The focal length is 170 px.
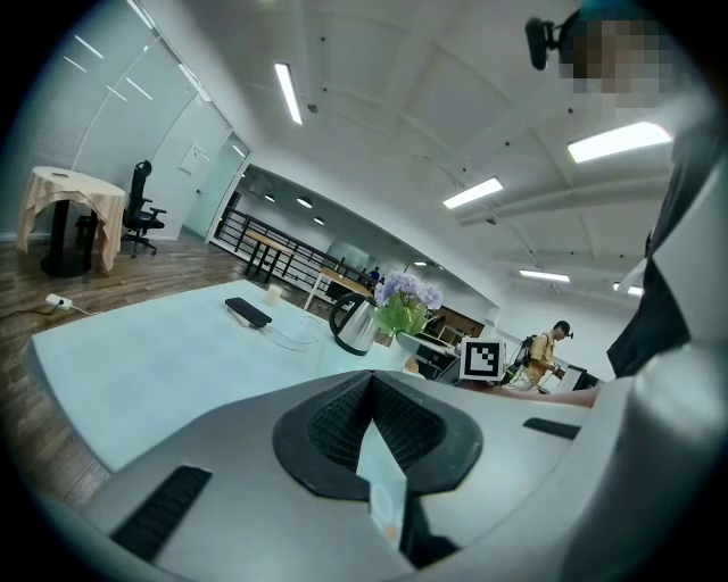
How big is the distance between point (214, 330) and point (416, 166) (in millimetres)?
4091

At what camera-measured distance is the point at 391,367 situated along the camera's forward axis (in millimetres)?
345

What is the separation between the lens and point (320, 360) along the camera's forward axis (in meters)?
0.473

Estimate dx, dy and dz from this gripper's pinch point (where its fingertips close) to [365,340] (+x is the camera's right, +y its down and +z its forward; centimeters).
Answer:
(-1.6, 14.5, 54.0)

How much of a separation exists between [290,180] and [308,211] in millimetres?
1198

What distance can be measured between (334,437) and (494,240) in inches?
201.59

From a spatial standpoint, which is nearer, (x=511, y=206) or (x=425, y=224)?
(x=511, y=206)

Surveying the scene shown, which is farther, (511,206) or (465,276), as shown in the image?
(465,276)

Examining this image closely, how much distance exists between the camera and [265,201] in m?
4.122

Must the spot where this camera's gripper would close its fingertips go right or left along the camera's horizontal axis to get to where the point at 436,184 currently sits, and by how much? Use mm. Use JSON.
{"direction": "right", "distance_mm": 1504}

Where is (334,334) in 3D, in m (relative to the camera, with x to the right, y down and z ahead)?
(-0.130, 0.181, 0.664)

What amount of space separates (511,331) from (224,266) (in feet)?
22.777

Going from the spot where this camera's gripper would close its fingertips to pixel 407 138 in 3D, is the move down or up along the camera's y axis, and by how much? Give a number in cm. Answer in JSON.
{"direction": "up", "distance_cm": 284.8}

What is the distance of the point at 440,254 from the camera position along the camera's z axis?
13.904 feet

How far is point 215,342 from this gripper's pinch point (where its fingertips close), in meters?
0.394

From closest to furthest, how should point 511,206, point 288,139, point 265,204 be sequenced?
point 511,206, point 288,139, point 265,204

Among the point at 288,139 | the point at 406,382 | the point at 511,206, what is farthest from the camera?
the point at 288,139

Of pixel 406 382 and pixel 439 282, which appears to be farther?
pixel 439 282

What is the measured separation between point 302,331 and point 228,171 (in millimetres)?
4275

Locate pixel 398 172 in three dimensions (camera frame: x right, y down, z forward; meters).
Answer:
(0.686, -2.606, 3.357)

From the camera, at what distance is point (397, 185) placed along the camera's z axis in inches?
140.22

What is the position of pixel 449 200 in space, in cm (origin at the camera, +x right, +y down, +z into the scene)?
(139.9, -151.6, 258.2)

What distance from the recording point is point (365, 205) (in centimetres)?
369.8

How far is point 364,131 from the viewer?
2.859 metres

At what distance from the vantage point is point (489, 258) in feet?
14.486

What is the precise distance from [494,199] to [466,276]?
225.9cm

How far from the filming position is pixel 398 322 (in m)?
0.341
